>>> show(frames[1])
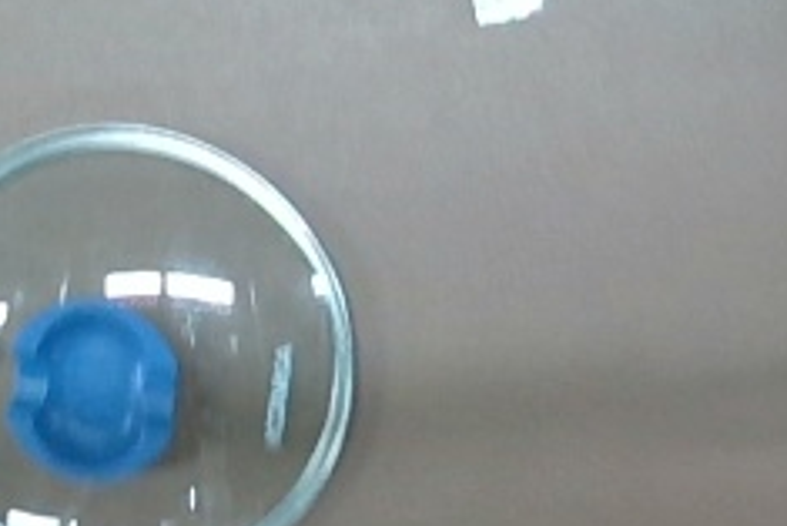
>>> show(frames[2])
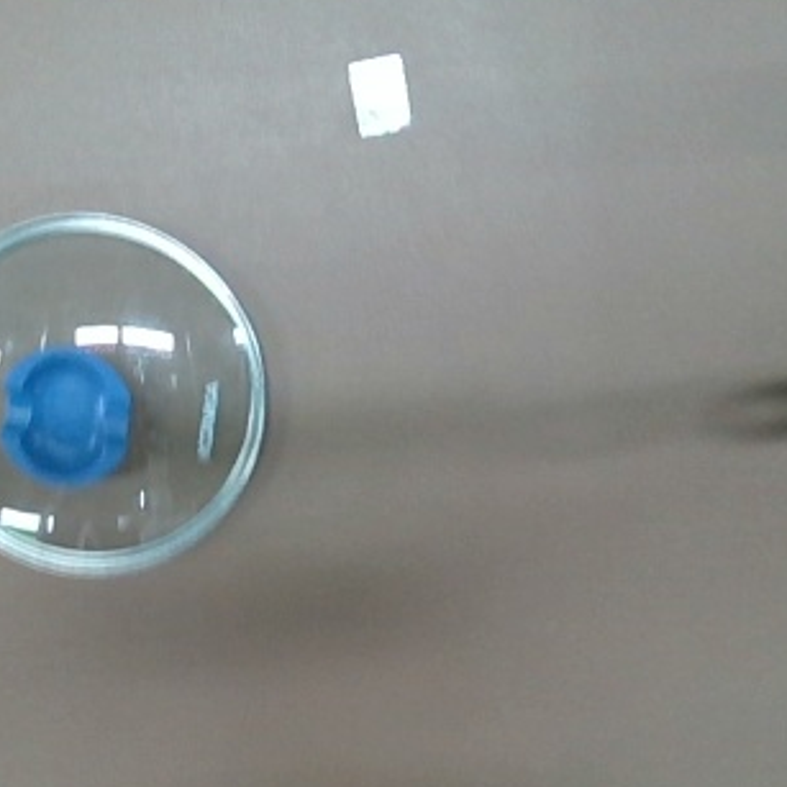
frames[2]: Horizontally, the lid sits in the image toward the left.
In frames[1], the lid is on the left.
